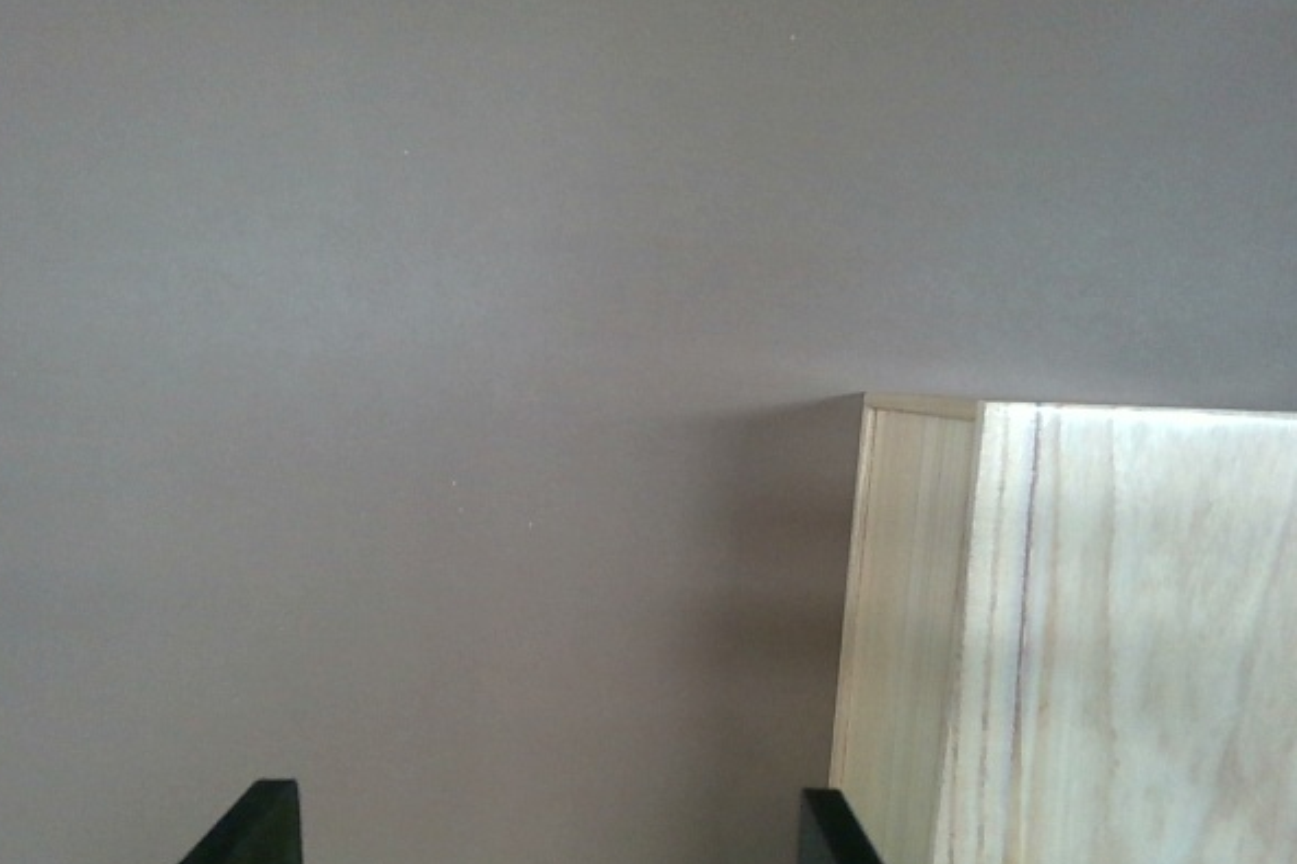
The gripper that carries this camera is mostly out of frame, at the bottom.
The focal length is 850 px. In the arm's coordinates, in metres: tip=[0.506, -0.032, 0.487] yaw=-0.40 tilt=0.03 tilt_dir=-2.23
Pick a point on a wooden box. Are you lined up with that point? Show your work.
Wooden box: at (1066, 698)
Spot straight below the gripper: (596, 521)
Error right in the image ≈ 0.257 m
Error up in the image ≈ -0.076 m
Image right, in the arm's axes = (cos(yaw), sin(yaw)) = (cos(-0.40), sin(-0.40)) = (0.921, -0.389)
Image up, in the arm's axes = (-sin(yaw), cos(yaw)) = (0.389, 0.921)
Move = error right × image right + error up × image up = 0.257 × (0.921, -0.389) + (-0.076) × (0.389, 0.921) = (0.207, -0.170) m
New position = tip + move = (0.506, -0.032) + (0.207, -0.170) = (0.713, -0.202) m
Length of the move = √(0.207² + (-0.170)²) = 0.268 m
Lined up (within 0.02 m)? 0.268 ≥ 0.02, so no
